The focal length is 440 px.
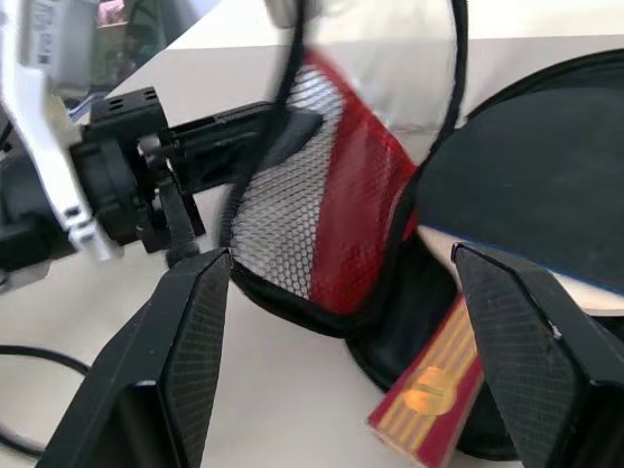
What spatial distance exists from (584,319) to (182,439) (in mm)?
66

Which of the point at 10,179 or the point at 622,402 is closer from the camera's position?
the point at 622,402

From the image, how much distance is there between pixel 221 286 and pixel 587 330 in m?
0.067

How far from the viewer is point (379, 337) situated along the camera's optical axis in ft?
0.733

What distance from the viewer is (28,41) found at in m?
0.143

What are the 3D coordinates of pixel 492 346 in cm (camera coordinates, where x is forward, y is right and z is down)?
(9.0, 3.6, 2.3)

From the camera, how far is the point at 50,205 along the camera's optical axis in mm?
173

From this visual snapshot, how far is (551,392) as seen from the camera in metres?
0.069

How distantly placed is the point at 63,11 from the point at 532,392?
0.175m

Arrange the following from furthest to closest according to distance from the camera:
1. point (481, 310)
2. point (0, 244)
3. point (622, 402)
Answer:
point (0, 244) > point (481, 310) > point (622, 402)

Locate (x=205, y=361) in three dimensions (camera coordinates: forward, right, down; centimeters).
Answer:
(8.0, -1.9, 2.3)

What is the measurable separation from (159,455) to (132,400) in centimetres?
1.1

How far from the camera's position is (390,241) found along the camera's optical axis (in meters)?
0.230

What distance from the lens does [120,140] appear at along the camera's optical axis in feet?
0.592

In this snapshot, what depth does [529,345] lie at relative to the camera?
0.246ft

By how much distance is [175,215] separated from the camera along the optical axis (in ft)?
0.598

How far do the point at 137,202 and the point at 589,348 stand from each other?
168mm

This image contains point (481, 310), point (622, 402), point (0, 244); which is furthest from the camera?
point (0, 244)

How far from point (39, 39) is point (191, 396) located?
13.9 centimetres

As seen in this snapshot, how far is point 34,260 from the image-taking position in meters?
0.178

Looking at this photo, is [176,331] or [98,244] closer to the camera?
[176,331]

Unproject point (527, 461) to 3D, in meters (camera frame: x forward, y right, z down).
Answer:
(0.077, 0.037, 0.039)

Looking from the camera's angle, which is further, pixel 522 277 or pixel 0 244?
pixel 0 244
